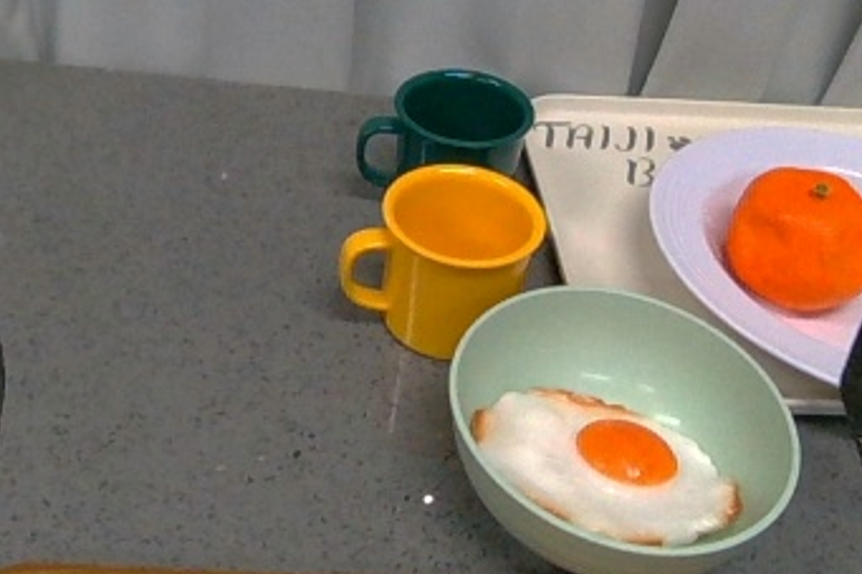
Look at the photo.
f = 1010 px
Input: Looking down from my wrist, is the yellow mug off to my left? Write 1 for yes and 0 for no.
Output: 0
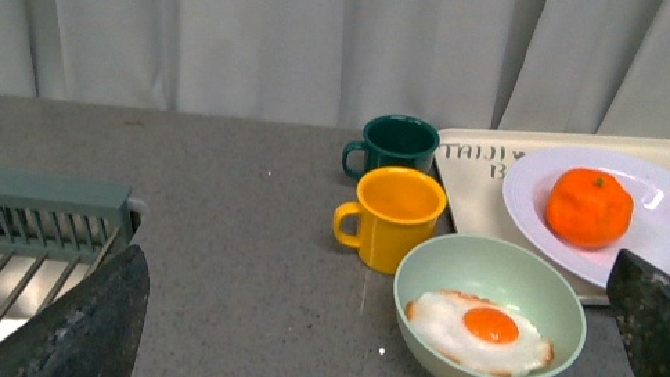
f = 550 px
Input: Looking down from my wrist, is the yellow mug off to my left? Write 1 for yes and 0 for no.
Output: 0
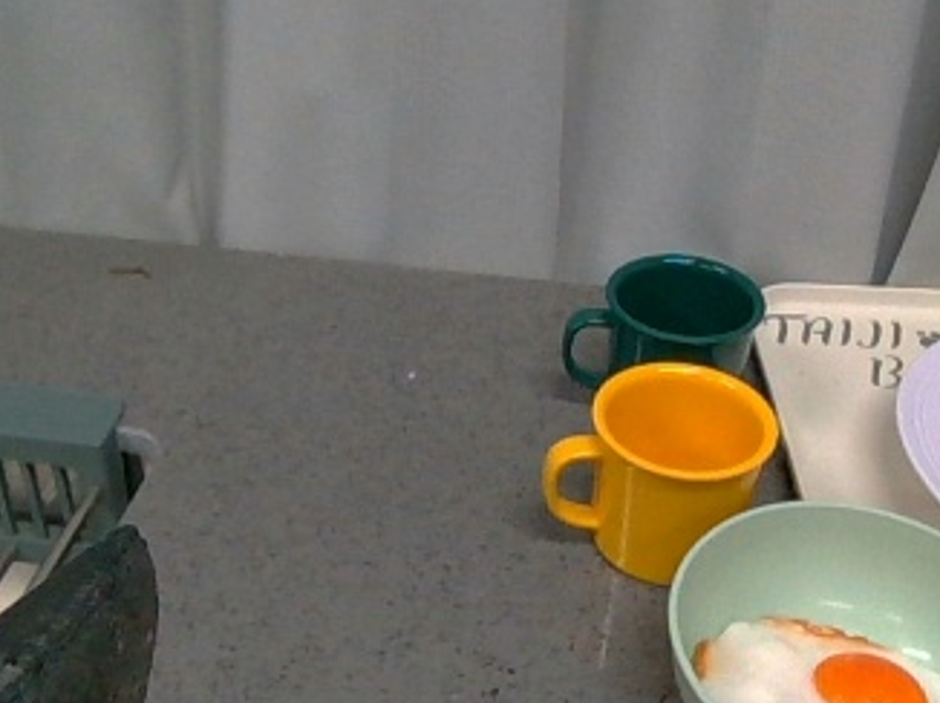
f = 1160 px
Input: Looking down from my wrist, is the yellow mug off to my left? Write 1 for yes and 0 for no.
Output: 0
